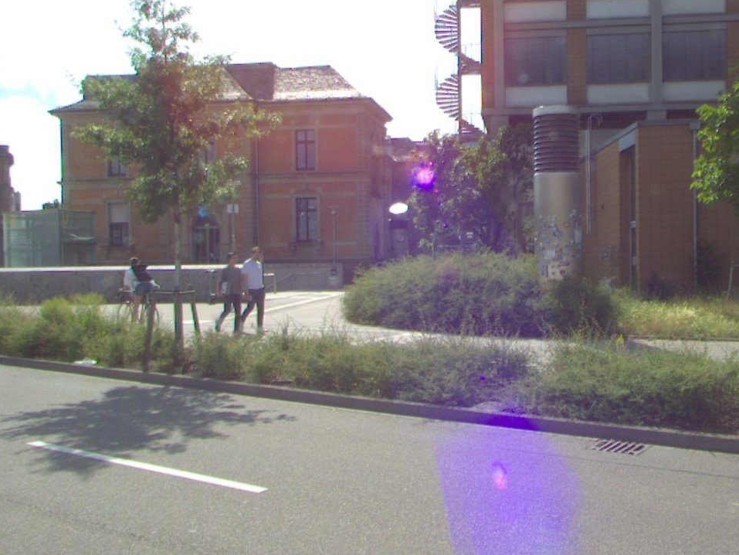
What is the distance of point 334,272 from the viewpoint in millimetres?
39776

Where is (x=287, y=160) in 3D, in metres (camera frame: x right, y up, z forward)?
(-4.93, 6.98, 47.75)

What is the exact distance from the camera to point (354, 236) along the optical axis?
154ft

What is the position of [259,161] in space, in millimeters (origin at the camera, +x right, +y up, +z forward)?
(-6747, 6914, 48169)

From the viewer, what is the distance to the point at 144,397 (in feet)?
32.3

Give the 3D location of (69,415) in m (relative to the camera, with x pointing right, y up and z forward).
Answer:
(-3.25, -1.45, 8.74)

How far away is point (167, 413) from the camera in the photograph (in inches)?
344

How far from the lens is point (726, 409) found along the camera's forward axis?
7.00 metres

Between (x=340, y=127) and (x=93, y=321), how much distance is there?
112 feet

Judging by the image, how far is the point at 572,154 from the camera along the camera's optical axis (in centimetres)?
1448

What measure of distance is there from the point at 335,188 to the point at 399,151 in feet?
103

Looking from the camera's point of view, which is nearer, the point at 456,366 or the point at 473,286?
the point at 456,366

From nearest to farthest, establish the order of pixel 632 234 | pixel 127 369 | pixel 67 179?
pixel 127 369
pixel 632 234
pixel 67 179

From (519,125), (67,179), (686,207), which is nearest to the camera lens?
(686,207)

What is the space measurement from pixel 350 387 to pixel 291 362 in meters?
1.06

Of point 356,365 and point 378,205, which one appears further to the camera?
point 378,205

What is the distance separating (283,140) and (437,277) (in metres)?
33.3

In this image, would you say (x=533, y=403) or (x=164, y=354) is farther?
(x=164, y=354)

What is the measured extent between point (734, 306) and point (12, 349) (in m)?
13.7

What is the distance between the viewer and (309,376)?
9.76 m

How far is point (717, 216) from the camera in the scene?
65.8ft

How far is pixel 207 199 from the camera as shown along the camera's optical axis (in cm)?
1254

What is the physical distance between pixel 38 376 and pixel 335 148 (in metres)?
36.4
